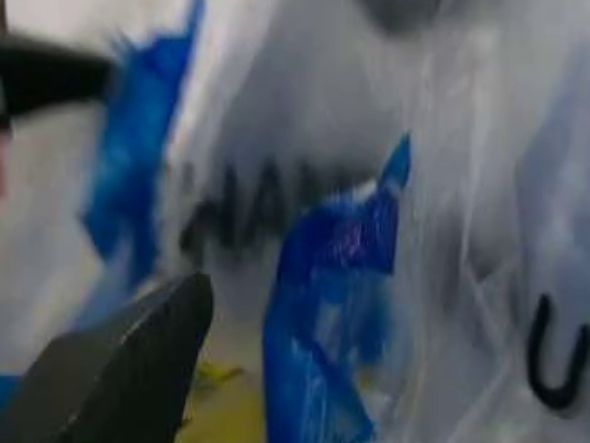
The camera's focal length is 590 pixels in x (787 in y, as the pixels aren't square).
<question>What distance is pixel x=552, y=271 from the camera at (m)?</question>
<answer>Its depth is about 0.20 m.</answer>
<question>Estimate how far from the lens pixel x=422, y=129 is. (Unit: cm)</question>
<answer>Roughly 25 cm from the viewpoint.</answer>
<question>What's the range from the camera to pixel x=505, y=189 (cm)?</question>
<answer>Close to 22 cm.</answer>
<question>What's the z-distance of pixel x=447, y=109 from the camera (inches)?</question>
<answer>Maybe 9 in.</answer>
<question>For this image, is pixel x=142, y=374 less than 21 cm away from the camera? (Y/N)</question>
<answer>Y.</answer>
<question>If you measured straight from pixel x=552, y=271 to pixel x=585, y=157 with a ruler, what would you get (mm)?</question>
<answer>They're about 32 mm apart.</answer>
